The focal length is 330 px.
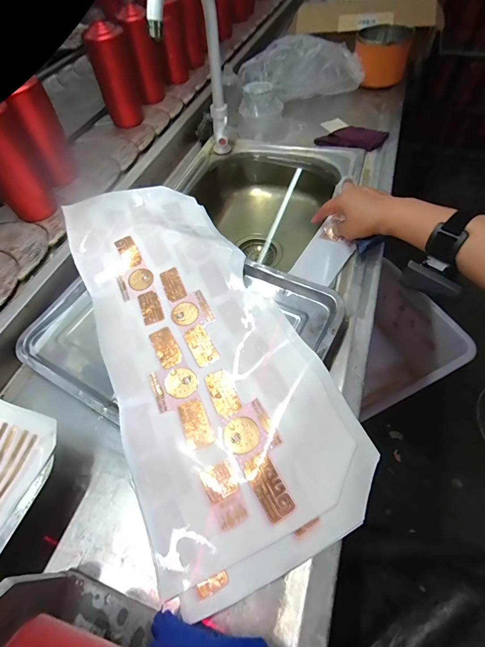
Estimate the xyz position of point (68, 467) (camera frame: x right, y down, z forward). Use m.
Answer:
(-0.201, 0.166, 0.378)

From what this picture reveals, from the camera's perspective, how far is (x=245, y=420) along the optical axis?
1.224 feet

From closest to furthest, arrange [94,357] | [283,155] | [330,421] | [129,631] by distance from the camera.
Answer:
[129,631] → [330,421] → [94,357] → [283,155]

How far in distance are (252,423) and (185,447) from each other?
0.078 meters

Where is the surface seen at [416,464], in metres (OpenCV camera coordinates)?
(0.536, 0.434, 1.006)

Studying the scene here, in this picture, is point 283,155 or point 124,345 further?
point 283,155

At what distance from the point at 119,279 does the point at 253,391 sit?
286 millimetres

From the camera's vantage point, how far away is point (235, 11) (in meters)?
1.167

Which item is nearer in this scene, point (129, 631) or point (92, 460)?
point (129, 631)

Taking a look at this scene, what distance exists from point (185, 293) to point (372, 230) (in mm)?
285

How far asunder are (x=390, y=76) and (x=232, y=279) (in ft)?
2.541

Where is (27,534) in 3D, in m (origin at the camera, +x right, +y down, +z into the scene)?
(-0.214, 0.209, 0.326)

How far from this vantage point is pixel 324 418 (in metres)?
0.370

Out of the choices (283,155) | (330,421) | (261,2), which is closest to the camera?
(330,421)

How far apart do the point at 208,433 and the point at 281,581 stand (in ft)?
0.497

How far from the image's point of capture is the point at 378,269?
505mm

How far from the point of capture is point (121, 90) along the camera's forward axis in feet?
2.453

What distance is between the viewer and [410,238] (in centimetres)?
42.2

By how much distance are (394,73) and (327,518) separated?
40.58 inches

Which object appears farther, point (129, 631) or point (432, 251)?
point (432, 251)

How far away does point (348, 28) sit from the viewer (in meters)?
0.908

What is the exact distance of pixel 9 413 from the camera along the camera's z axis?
341 mm

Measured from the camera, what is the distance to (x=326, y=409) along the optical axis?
375 mm
